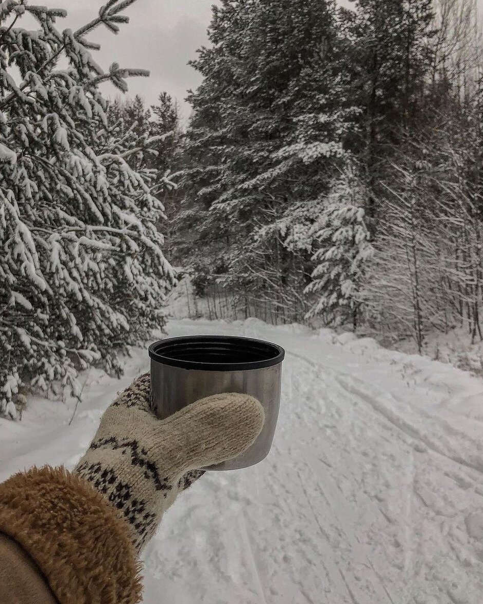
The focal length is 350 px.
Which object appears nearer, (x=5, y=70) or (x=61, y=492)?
(x=61, y=492)

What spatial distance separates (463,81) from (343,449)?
10566 mm

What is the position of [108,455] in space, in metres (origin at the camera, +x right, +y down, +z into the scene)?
(-0.32, 0.37, 0.85)

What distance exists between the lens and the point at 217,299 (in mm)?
15012

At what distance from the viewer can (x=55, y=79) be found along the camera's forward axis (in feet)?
9.77

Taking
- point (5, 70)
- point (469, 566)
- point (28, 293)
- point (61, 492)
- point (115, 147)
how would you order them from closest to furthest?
point (61, 492) < point (469, 566) < point (5, 70) < point (28, 293) < point (115, 147)

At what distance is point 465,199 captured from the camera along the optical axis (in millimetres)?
7351

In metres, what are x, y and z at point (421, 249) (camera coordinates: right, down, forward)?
(4.12, -1.19, 7.98)

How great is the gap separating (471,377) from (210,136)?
11342 millimetres

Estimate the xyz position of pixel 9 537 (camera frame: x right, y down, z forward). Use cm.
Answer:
(-38, 38, 57)

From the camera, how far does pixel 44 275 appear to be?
10.6 feet

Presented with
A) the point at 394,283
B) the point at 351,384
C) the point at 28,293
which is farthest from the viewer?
the point at 394,283

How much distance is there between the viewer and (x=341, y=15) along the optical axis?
34.9ft

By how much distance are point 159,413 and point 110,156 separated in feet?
12.7

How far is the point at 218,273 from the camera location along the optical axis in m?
13.7

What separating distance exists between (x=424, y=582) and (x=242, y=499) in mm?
1106

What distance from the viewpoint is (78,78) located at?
3.07 m

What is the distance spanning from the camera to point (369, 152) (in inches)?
407

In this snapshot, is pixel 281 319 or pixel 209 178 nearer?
pixel 281 319

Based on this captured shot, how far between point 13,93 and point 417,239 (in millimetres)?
7504

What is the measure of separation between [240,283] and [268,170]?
3731 millimetres

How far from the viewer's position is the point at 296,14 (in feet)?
33.1

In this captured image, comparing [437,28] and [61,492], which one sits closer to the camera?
[61,492]
